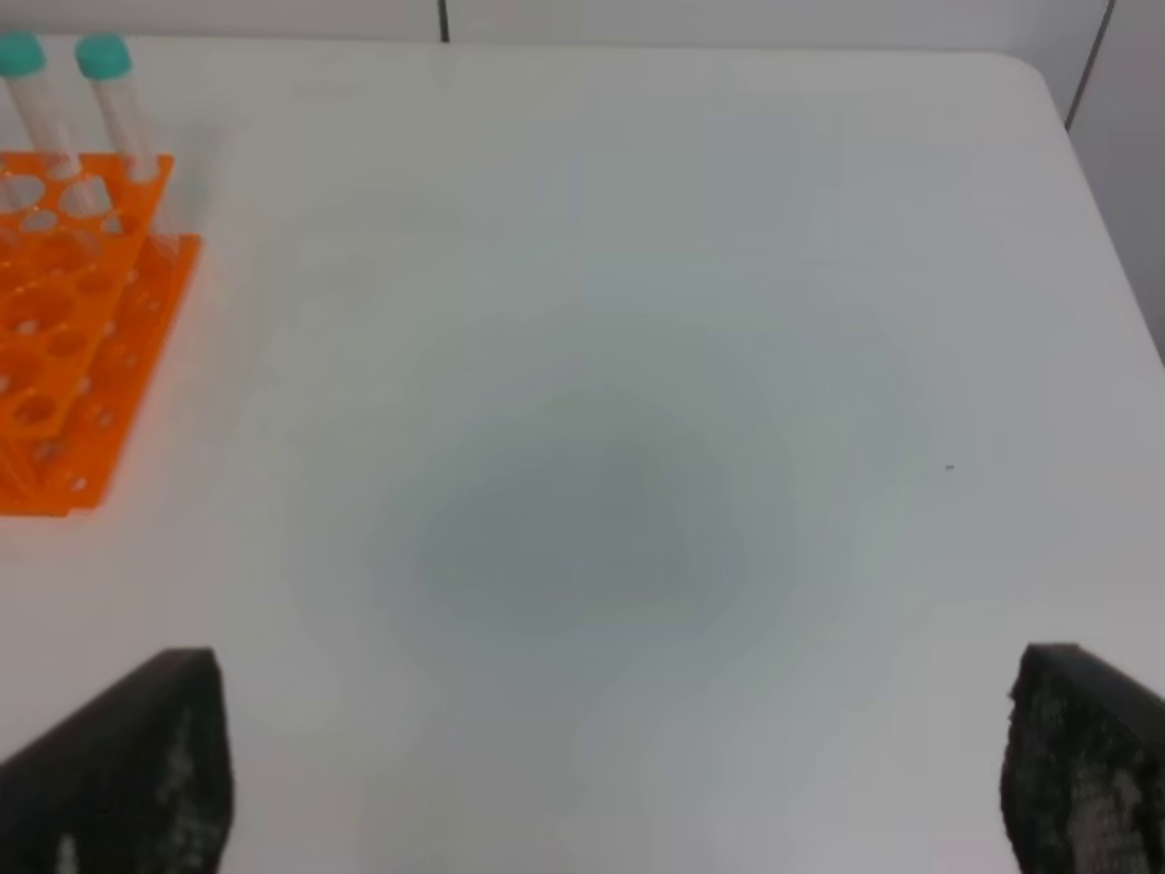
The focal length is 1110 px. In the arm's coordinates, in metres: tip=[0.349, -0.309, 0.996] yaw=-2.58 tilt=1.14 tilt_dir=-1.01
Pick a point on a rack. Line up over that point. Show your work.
Rack: at (73, 310)
Spot straight below the gripper: below the picture
Error right in the picture ≈ -0.194 m
Error up in the picture ≈ 0.280 m
Picture right, in the arm's axes = (cos(yaw), sin(yaw)) = (cos(-2.58), sin(-2.58)) = (-0.846, -0.533)
Picture up, in the arm's axes = (-sin(yaw), cos(yaw)) = (0.533, -0.846)
Move = error right × picture right + error up × picture up = -0.194 × (-0.846, -0.533) + 0.280 × (0.533, -0.846) = (0.313, -0.133) m
Target = tip + move = (0.349, -0.309) + (0.313, -0.133) = (0.662, -0.442) m
Distance to move = √(0.313² + (-0.133)²) = 0.340 m
Lined up to begin with (within 0.02 m)? 0.340 ≥ 0.02, so no
